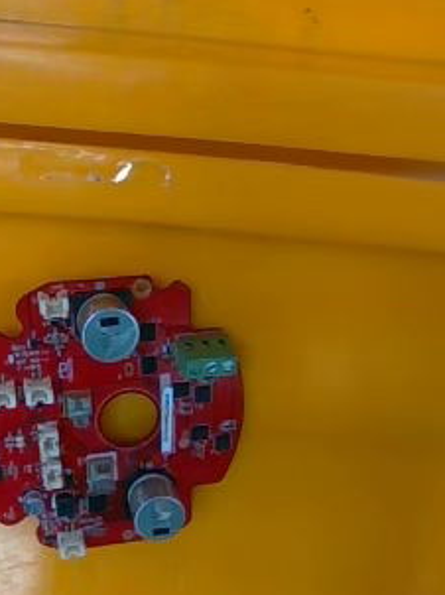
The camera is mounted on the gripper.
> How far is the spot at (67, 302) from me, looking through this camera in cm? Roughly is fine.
22 cm
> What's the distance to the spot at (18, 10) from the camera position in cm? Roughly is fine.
21 cm
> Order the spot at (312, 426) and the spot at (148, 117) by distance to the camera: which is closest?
the spot at (148, 117)
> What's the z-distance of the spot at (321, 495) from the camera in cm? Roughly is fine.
27 cm
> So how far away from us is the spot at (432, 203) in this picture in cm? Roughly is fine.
17 cm
